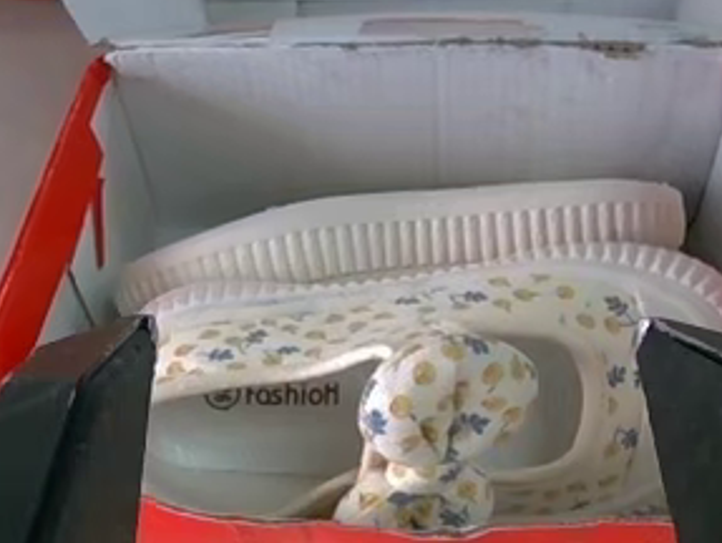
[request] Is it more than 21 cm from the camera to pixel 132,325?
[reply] nope
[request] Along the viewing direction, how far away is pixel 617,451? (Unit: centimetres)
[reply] 22.8 cm
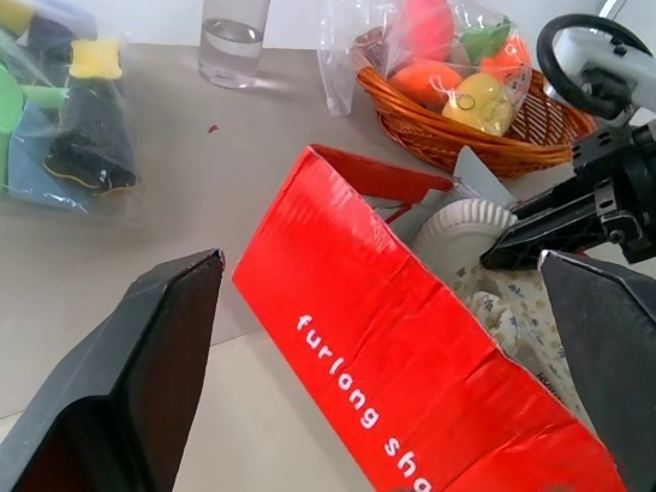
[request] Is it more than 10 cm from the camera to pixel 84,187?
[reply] yep
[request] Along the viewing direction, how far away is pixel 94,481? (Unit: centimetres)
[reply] 6.3 cm
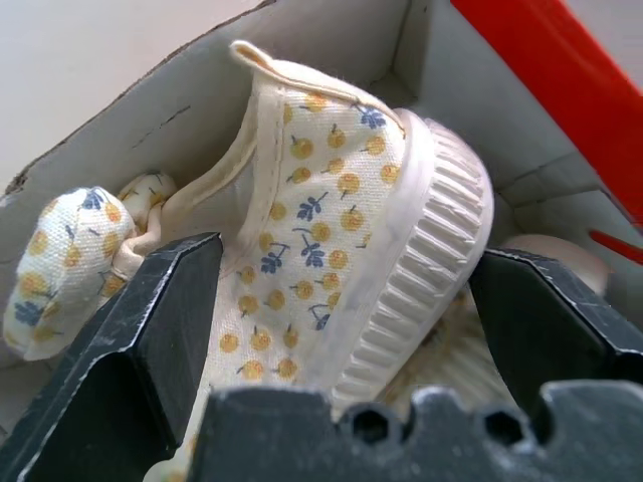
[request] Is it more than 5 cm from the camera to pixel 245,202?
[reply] yep
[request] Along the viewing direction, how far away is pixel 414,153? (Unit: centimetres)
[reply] 9.4 cm
